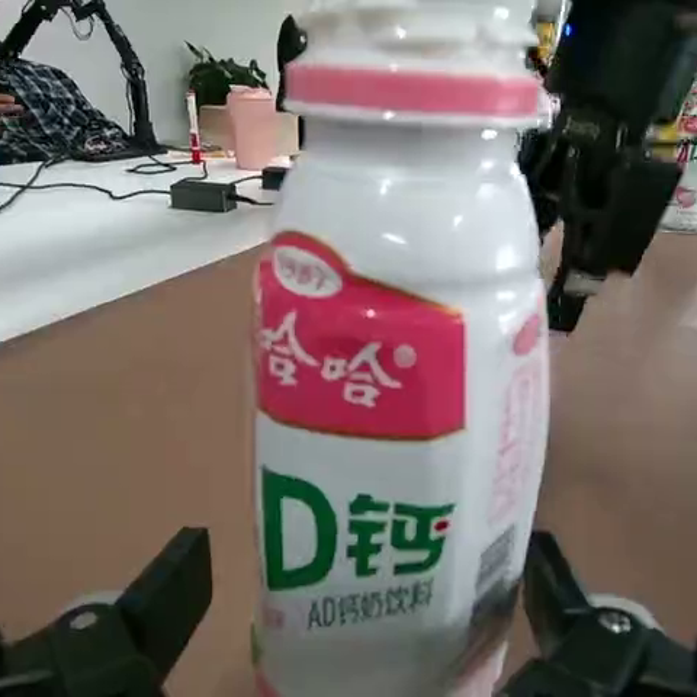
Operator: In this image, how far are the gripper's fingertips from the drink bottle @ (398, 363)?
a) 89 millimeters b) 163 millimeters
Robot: a
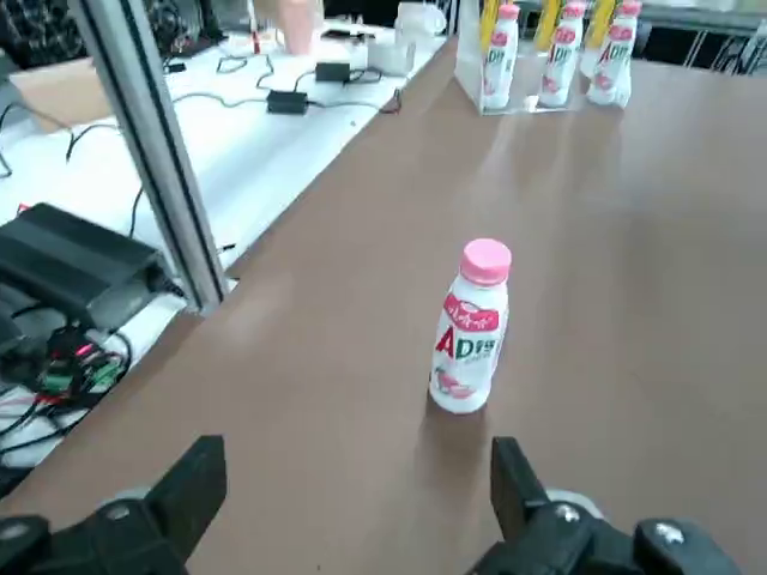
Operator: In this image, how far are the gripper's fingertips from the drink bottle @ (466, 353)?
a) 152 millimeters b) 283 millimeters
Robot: b
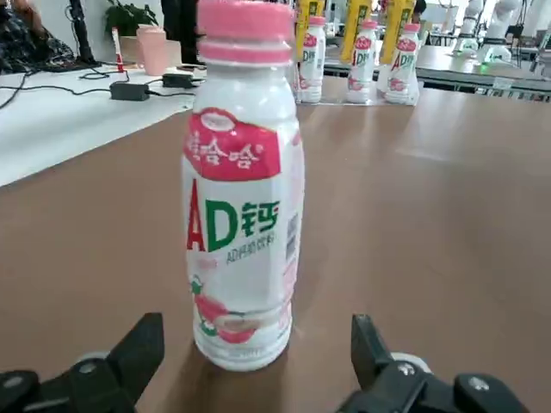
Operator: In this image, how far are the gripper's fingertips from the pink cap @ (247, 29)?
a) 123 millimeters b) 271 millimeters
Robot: a
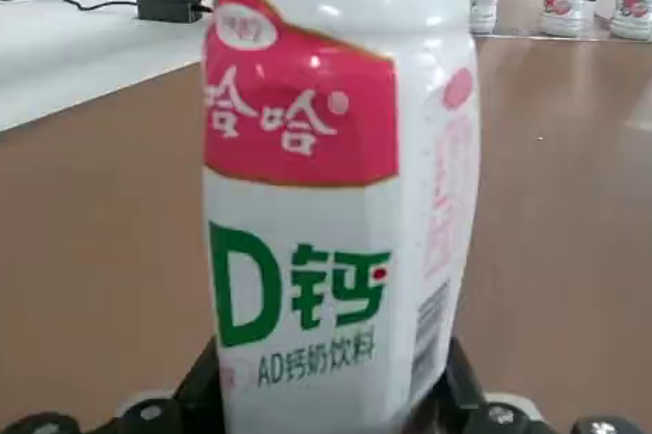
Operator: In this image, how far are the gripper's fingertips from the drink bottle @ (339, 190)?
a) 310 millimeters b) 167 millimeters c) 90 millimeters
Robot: c
